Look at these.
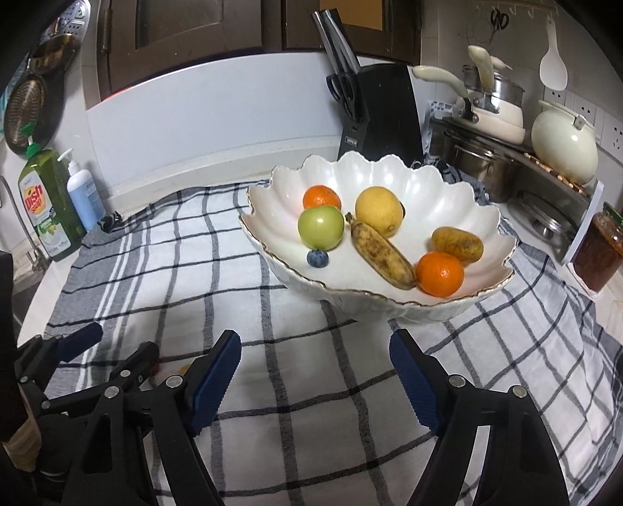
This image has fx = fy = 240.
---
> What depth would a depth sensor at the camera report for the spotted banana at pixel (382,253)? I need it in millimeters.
roughly 219 mm
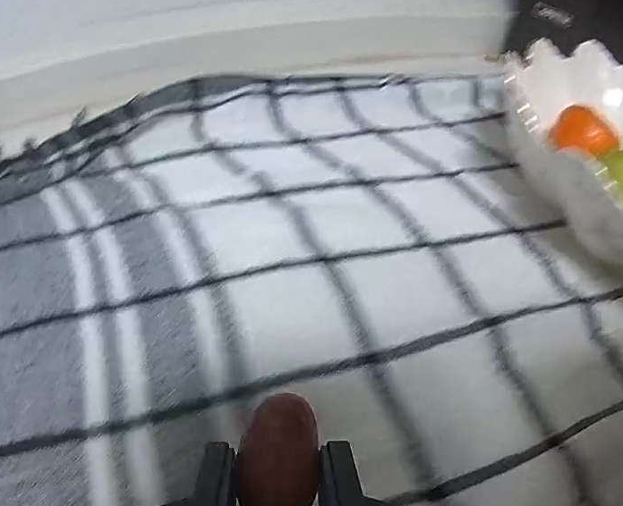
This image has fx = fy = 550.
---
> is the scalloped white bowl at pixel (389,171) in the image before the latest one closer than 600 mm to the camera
yes
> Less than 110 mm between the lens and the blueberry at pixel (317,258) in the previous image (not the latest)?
no
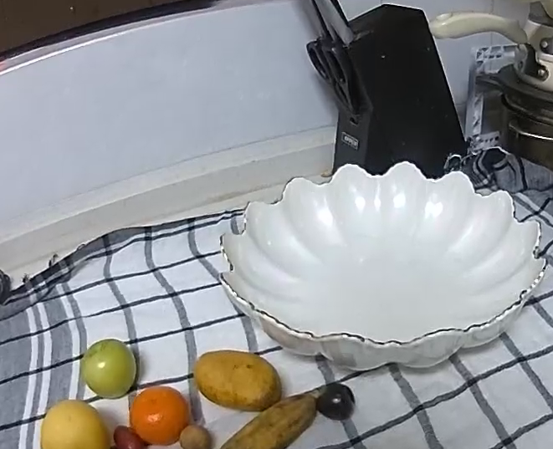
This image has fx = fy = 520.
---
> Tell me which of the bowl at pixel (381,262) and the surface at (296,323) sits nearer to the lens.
the surface at (296,323)
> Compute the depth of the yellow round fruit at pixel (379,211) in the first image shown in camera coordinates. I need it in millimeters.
roughly 244 mm
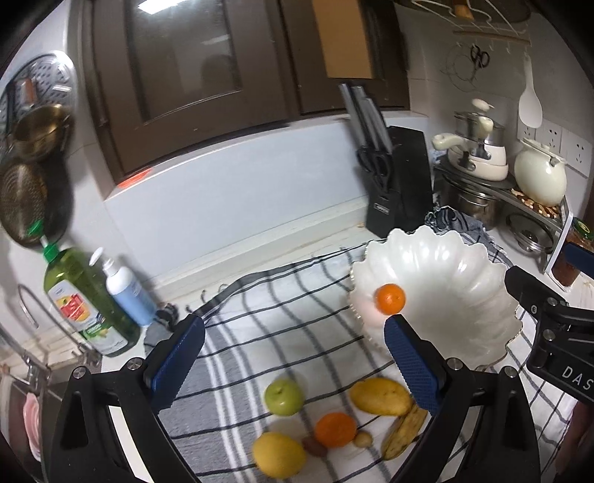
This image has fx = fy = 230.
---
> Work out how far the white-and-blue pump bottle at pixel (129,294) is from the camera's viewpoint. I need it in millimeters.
roughly 325 mm
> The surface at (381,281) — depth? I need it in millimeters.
roughly 367 mm
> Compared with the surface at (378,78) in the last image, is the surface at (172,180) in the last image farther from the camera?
no
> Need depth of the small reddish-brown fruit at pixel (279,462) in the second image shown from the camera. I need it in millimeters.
roughly 109 mm
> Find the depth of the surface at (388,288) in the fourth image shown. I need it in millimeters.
roughly 314 mm
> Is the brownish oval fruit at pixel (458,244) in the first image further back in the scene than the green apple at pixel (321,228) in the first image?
no
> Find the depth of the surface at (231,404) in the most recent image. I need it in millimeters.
roughly 257 mm
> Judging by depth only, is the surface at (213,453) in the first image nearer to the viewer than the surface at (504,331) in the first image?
yes
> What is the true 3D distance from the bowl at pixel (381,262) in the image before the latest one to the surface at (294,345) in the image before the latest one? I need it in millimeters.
roughly 174 mm
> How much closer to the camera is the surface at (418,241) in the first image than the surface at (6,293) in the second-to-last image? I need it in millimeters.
293 mm
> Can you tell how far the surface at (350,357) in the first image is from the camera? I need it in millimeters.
roughly 178 mm
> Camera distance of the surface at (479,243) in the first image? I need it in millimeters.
roughly 185 mm
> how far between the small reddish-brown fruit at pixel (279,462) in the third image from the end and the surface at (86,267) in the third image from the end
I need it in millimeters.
roughly 180 mm
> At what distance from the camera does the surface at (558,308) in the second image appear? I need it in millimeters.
roughly 244 mm
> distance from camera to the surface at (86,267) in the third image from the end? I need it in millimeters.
roughly 252 mm
